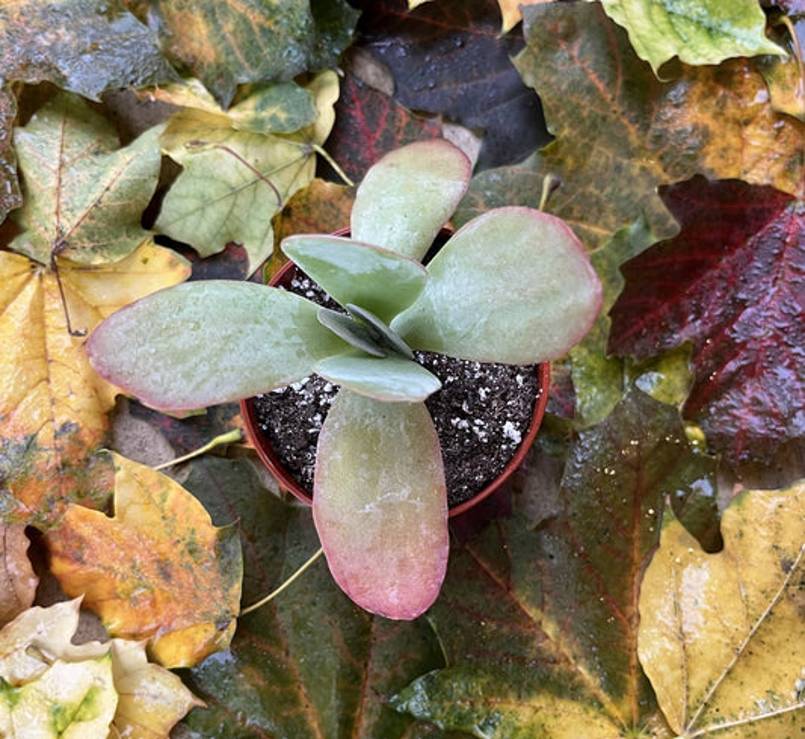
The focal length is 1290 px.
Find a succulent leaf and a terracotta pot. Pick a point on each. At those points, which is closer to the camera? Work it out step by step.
Succulent leaf: pixel (210, 343), depth ≈ 36.1 cm
Terracotta pot: pixel (304, 493), depth ≈ 43.0 cm
Depths: 36.1 < 43.0
Answer: succulent leaf
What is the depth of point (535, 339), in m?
0.35
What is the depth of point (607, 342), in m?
0.46
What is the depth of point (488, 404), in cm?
42.3
